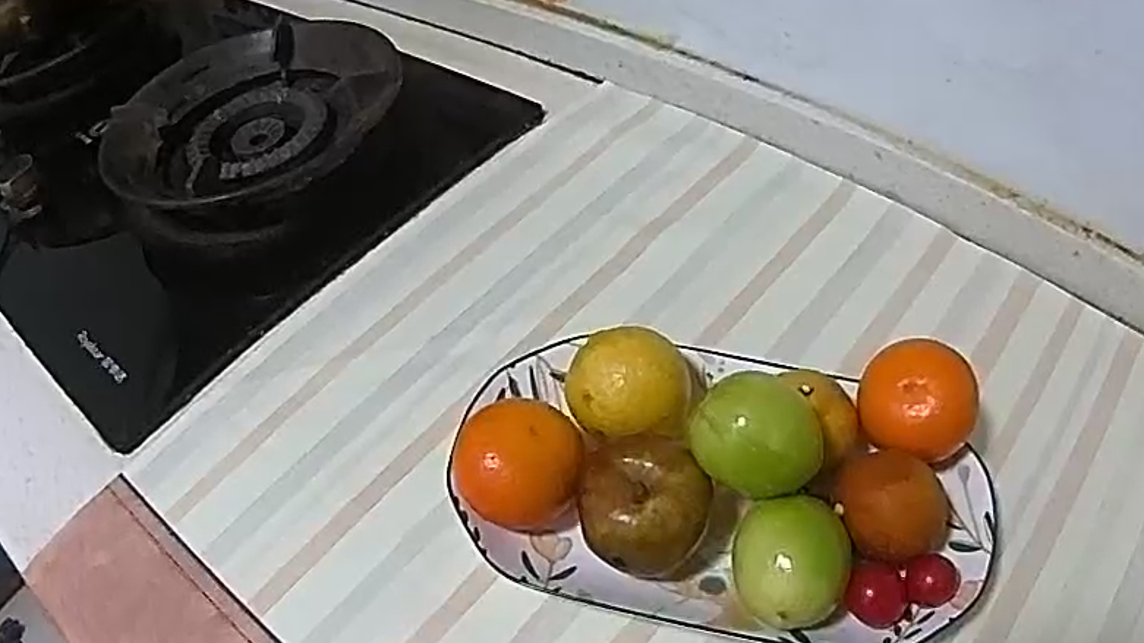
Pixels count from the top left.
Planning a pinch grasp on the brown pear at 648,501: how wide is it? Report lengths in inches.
2.4 inches

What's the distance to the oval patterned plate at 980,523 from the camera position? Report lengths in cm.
42.0 centimeters

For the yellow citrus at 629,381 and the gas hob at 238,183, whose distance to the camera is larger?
The gas hob

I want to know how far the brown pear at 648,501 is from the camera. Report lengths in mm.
395 millimeters

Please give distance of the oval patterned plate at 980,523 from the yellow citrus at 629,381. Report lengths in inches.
7.5 inches

